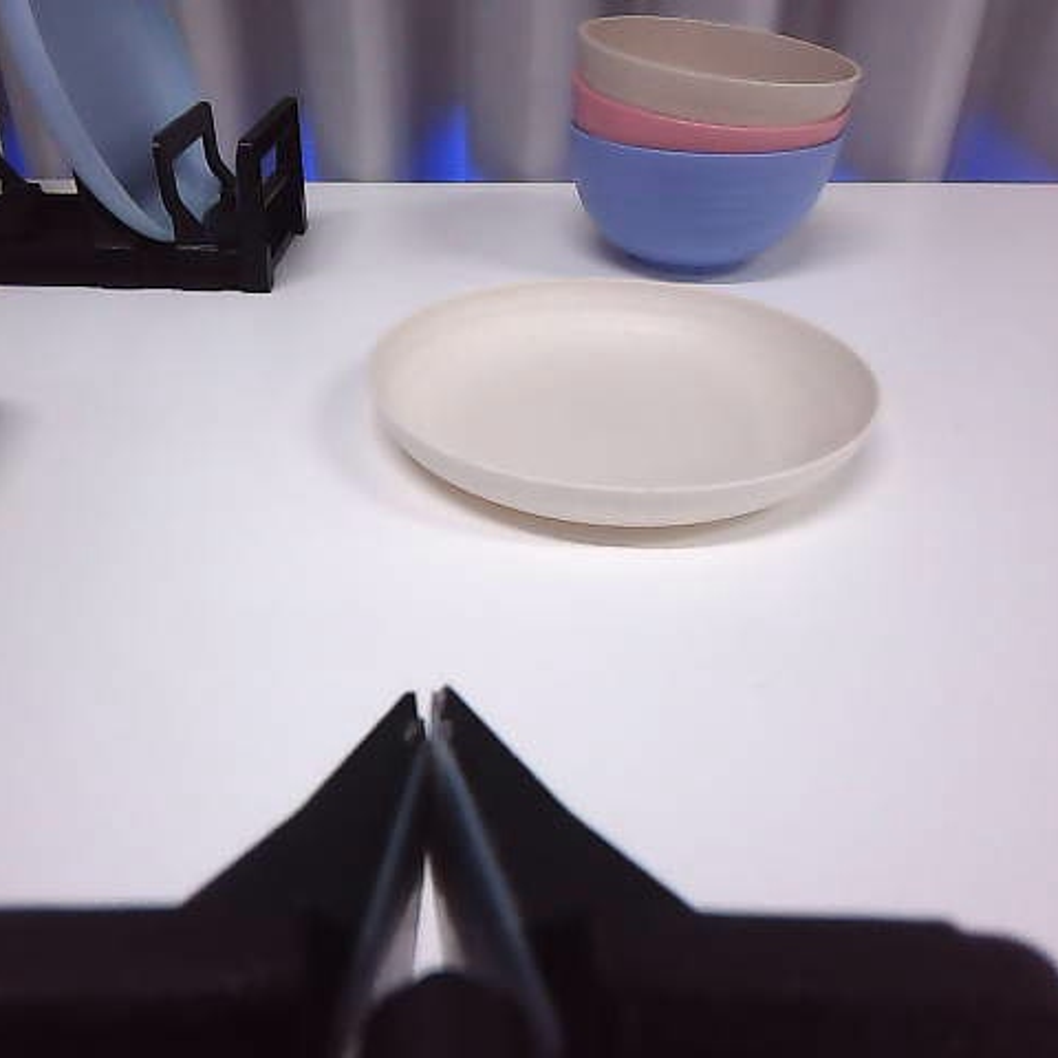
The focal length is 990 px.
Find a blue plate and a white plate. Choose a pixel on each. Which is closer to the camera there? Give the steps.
Blue plate: at (106, 67), depth ≈ 56.7 cm
White plate: at (600, 402), depth ≈ 43.3 cm
Comparison: 43.3 < 56.7
Closer: white plate
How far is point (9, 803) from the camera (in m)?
0.257
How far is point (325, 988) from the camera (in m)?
0.066
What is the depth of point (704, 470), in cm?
38.6
